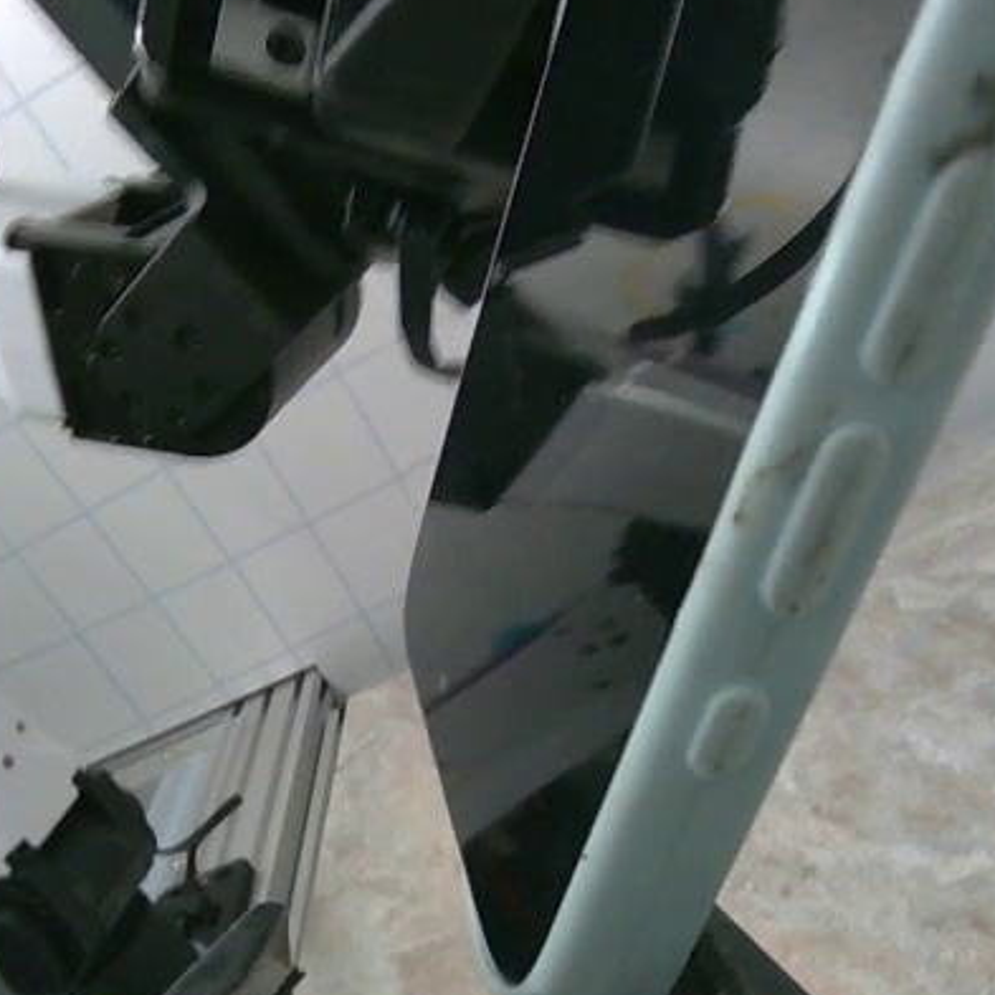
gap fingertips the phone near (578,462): 4.8 cm.
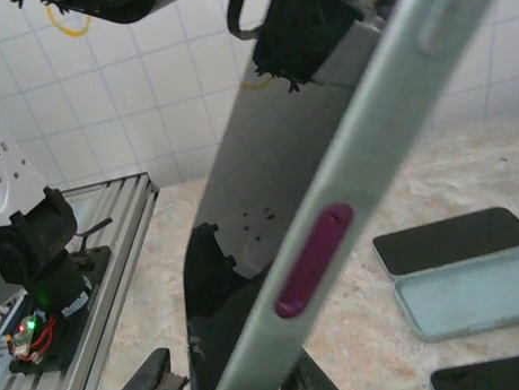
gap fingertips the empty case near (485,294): 38.7 cm.
